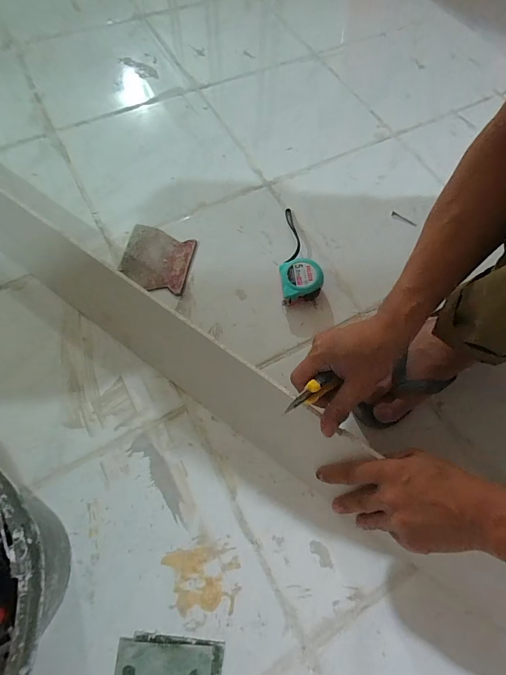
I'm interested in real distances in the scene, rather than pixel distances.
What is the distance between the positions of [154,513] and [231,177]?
564 millimetres

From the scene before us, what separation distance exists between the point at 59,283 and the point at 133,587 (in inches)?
16.18

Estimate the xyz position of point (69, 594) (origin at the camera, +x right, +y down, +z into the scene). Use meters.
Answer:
(-0.205, 0.286, 0.379)

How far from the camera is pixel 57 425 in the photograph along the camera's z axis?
45.0 centimetres

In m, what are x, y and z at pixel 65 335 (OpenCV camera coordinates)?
(-0.277, -0.003, 0.502)

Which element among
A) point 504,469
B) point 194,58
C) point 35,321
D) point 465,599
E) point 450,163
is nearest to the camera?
point 465,599

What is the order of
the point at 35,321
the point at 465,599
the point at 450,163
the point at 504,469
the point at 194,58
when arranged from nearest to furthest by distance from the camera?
the point at 465,599 < the point at 504,469 < the point at 35,321 < the point at 450,163 < the point at 194,58

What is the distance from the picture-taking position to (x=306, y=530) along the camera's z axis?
16.37 inches

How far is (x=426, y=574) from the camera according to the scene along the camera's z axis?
1.304 ft

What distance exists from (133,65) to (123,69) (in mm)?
23

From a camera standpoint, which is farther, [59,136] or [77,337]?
[59,136]

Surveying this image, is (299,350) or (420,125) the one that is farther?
(420,125)

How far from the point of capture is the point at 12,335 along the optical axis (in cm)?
49.8

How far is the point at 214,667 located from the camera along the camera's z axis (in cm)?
35.8

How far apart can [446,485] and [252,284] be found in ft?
1.210

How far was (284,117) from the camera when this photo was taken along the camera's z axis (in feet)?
2.288

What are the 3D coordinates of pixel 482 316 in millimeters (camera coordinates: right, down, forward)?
(217, -20, 321)

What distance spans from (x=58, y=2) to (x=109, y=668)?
48.05 inches

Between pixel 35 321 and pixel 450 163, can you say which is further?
pixel 450 163

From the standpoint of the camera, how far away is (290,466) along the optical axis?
1.449 feet

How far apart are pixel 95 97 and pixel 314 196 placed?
50.4 centimetres

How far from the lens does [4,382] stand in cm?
46.8

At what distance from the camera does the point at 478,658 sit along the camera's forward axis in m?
0.374
